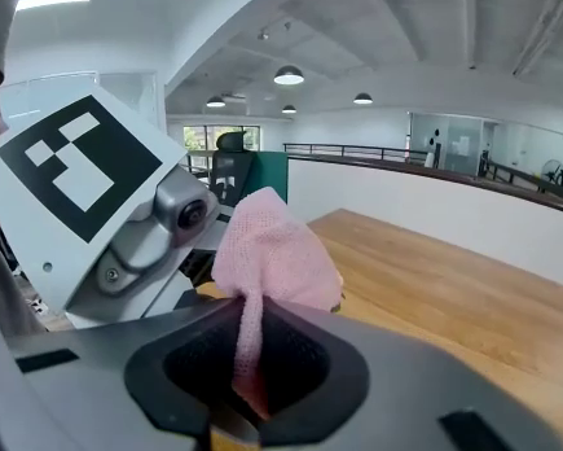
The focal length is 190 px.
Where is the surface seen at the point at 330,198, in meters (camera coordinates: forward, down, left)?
(0.979, -0.132, -0.251)

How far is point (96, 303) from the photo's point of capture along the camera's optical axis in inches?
2.48

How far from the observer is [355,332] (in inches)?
2.91

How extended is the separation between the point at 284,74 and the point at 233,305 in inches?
140.45

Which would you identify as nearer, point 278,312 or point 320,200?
point 278,312

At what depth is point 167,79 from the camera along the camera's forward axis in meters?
2.250

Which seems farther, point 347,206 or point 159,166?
point 347,206

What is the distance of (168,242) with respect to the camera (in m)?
0.085

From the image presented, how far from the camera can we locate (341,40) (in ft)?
9.933

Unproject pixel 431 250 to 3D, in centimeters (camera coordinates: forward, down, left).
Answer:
(59.7, 9.6, -51.5)

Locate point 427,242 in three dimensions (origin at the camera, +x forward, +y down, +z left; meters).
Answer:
(0.644, 0.075, -0.537)

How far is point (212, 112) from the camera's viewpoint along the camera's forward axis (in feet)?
15.137

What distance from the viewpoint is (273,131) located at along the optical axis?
5.934 metres

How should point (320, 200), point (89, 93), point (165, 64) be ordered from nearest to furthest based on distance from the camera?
point (89, 93)
point (320, 200)
point (165, 64)

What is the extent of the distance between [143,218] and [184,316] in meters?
0.049

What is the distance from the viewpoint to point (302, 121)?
581.3 cm

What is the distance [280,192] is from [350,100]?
17.729 ft

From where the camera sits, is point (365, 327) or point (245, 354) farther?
point (245, 354)

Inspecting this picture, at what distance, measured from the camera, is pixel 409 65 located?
368.4 centimetres

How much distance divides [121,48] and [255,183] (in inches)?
120.31

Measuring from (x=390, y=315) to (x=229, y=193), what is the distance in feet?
4.344

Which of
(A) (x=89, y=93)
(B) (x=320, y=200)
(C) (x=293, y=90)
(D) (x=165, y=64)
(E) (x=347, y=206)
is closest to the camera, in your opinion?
(A) (x=89, y=93)

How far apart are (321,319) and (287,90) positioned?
22.090ft
